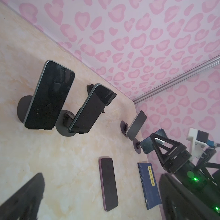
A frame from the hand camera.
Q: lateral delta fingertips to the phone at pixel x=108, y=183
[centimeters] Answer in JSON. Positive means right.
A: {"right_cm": 3}
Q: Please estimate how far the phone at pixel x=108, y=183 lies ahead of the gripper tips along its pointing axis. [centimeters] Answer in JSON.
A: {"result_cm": 21}
